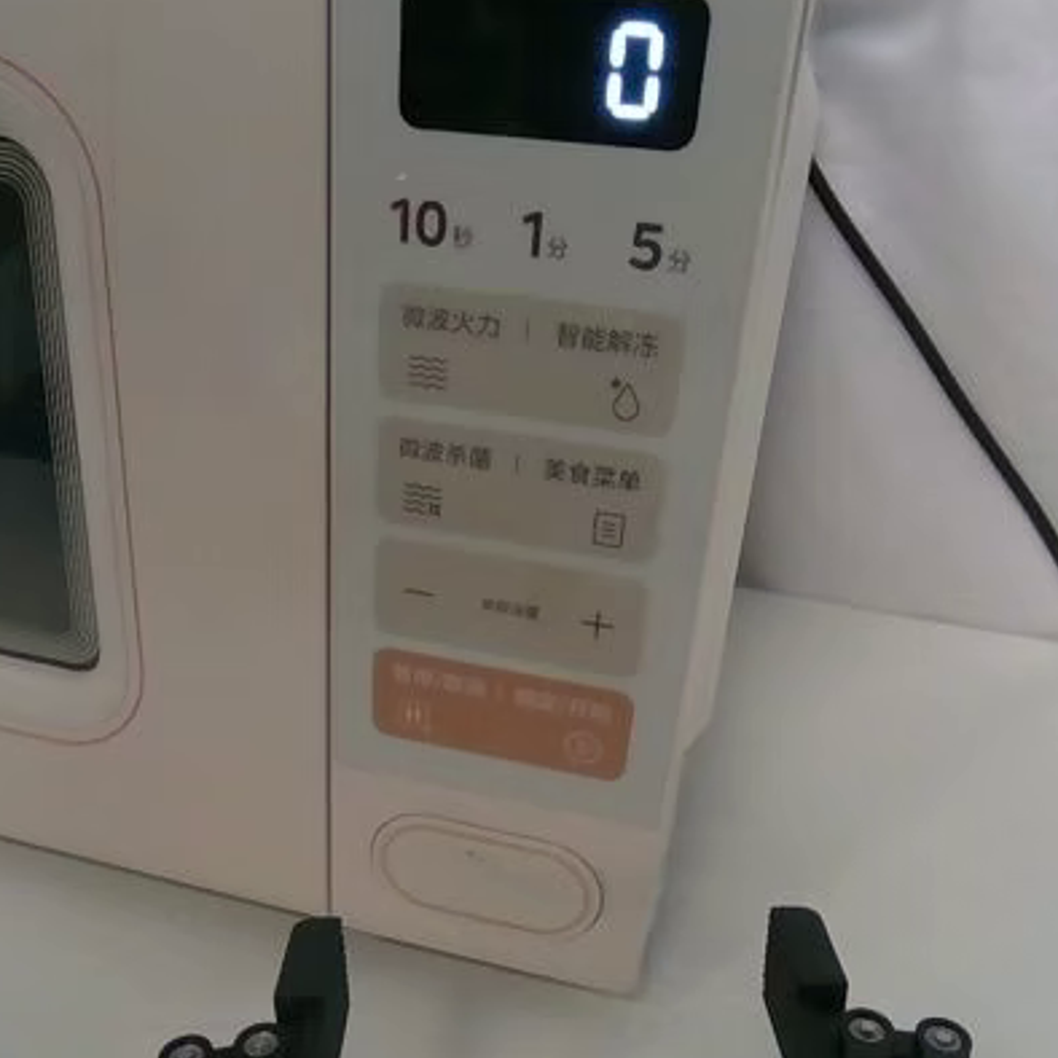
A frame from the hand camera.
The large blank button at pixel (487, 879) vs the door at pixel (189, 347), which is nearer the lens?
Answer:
The door is closer to the camera.
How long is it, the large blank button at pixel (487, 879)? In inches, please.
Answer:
I make the large blank button at pixel (487, 879) about 2.2 inches.
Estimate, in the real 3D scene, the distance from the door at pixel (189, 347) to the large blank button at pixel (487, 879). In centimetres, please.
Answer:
It's about 13.7 centimetres.
